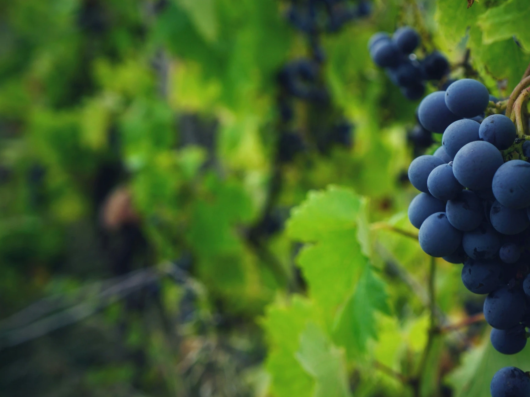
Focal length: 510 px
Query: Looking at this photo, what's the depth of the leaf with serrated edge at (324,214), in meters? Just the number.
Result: 0.226
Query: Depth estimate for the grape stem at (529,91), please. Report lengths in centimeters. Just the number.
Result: 15.0
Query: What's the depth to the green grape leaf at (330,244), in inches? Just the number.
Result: 9.1
